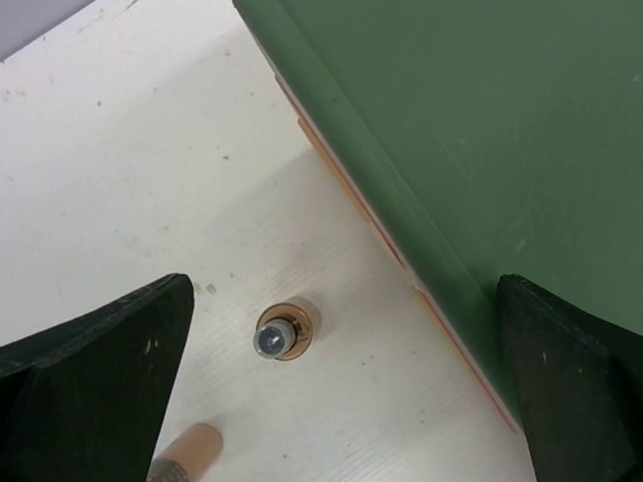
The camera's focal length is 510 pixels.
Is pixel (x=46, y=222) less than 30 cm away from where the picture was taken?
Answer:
no
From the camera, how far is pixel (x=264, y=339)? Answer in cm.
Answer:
Roughly 28.4 cm.
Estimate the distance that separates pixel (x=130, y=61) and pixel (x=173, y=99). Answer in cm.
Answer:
They're about 4.6 cm apart.
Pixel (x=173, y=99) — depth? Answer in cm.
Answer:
Around 39.2 cm.
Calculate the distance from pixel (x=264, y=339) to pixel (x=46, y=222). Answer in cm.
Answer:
22.0 cm or so.
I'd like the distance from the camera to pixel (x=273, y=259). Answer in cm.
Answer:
Estimated at 37.8 cm.
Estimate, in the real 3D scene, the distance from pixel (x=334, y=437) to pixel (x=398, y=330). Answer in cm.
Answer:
Around 8.9 cm, point to point.
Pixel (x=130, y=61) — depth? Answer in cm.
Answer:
Pixel (x=130, y=61) sits about 39.7 cm away.
